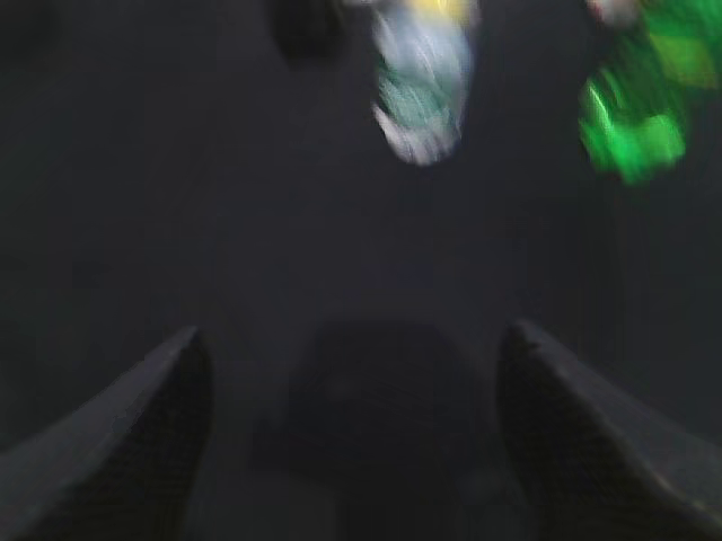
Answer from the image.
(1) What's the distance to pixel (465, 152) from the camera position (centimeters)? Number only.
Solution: 39.6
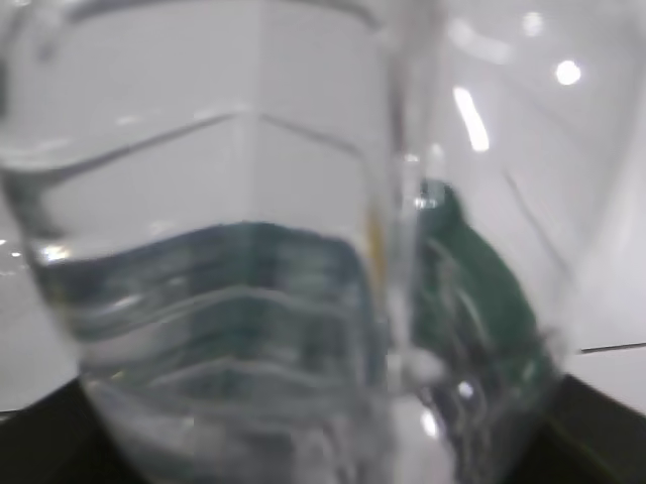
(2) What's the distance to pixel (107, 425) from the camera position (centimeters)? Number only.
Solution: 6.9
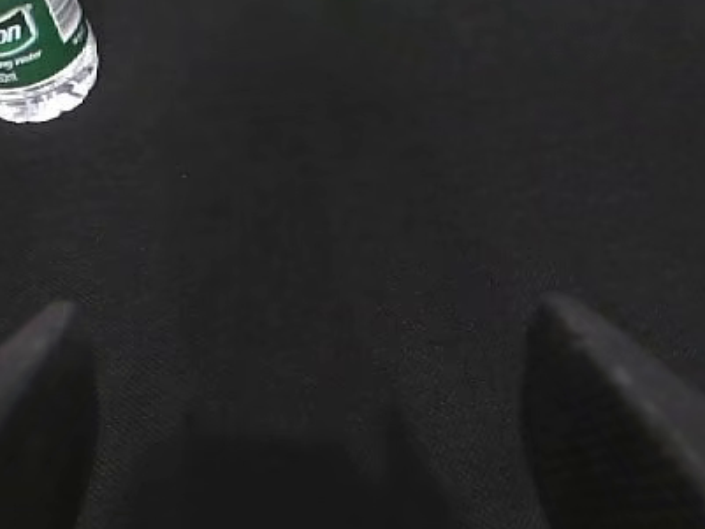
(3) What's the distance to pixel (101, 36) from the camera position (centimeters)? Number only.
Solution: 38.6
